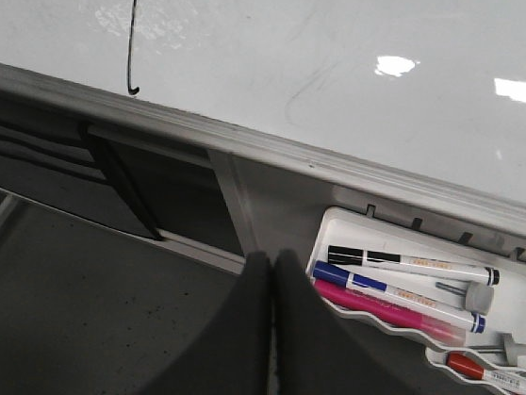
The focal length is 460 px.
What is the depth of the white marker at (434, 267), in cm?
37.8
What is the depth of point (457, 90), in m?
0.254
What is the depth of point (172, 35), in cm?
30.4
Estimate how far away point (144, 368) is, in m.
1.025
